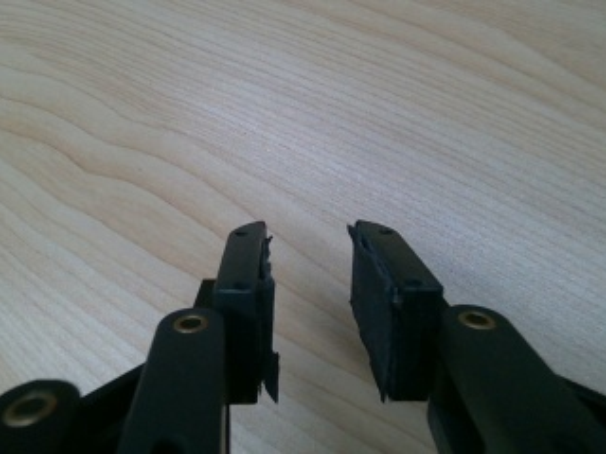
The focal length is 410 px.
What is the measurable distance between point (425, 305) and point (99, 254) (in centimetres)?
12.1

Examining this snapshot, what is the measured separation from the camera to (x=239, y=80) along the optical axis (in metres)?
0.17

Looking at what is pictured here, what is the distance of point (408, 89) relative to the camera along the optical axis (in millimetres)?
156

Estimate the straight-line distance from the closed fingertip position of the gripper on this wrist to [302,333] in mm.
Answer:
31

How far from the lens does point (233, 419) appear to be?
4.76 inches

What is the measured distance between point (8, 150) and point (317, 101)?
13.5cm

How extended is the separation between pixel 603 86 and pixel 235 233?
13.8 cm

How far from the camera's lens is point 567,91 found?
148 millimetres

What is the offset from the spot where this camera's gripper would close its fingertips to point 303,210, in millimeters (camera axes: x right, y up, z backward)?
(-1, 12, -30)

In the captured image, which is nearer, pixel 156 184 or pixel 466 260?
pixel 466 260

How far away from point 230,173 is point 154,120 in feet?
0.14

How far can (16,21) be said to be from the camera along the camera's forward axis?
20.1 centimetres

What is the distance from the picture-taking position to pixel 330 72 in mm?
163

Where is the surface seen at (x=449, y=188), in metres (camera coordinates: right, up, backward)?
(0.048, 0.013, -0.140)

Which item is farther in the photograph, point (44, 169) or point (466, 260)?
point (44, 169)

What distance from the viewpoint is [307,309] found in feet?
0.43

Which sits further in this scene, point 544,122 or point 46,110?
point 46,110

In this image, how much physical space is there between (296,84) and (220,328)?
4.78 inches

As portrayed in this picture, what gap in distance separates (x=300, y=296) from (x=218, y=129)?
0.07 m

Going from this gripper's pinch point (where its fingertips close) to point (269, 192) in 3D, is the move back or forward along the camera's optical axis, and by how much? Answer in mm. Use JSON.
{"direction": "forward", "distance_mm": 35}

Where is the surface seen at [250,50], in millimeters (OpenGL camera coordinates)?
(-22, 75, -172)

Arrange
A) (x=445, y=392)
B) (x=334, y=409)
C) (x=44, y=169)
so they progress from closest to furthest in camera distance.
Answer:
(x=445, y=392) → (x=334, y=409) → (x=44, y=169)

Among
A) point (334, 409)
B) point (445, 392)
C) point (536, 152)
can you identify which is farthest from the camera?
point (536, 152)

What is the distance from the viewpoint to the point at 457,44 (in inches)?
6.33

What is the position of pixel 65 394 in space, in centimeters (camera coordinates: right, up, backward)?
(-3.4, -2.4, -5.6)

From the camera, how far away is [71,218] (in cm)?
15.3

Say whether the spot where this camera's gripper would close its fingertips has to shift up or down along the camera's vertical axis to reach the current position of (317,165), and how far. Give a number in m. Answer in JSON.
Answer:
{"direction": "up", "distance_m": 0.029}
